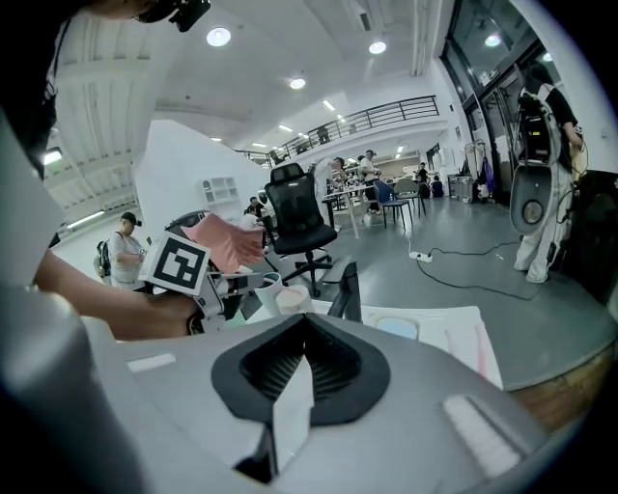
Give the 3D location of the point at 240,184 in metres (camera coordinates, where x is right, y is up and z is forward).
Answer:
(-1.855, 1.627, 3.847)

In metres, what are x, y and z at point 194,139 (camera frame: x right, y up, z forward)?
(-2.698, 2.483, 2.601)

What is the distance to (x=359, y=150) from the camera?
5119mm

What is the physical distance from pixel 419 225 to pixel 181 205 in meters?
4.44

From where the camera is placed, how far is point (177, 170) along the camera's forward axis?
2299 millimetres

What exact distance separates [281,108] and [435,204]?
702.5 cm

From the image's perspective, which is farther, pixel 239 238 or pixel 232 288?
pixel 239 238

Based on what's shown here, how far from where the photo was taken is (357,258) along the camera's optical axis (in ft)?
5.36

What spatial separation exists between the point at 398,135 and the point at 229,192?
570.8 cm

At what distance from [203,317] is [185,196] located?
3.51 meters

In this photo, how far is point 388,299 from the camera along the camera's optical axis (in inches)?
36.44

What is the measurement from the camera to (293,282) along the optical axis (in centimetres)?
149.5

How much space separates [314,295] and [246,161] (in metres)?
4.59

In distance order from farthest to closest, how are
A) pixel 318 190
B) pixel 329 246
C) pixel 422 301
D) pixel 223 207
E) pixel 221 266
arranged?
pixel 223 207 → pixel 318 190 → pixel 329 246 → pixel 221 266 → pixel 422 301

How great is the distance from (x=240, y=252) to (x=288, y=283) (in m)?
0.58

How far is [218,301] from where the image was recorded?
0.569 ft

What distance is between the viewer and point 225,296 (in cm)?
19.8

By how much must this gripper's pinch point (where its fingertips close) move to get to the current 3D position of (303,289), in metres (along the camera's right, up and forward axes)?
(0.002, -0.070, 0.253)

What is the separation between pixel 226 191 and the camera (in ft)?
11.16

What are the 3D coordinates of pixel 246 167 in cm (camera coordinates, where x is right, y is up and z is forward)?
(-182.4, 229.7, 407.6)

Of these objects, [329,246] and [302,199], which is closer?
[302,199]

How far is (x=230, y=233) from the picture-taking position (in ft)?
4.13

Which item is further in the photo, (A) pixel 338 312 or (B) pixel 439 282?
(B) pixel 439 282

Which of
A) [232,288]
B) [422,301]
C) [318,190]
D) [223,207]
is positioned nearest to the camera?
[232,288]

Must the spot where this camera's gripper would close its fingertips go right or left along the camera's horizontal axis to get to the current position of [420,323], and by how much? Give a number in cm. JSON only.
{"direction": "right", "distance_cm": 25.6}

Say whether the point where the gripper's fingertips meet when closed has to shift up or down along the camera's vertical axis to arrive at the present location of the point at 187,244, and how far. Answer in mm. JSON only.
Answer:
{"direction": "up", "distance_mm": 49}

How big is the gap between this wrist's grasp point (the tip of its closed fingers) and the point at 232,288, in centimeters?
15.4
